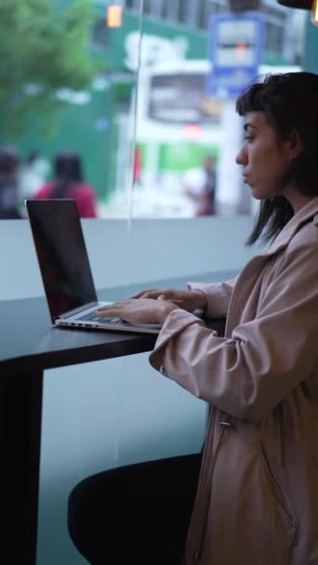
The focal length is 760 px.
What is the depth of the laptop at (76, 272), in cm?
159.8
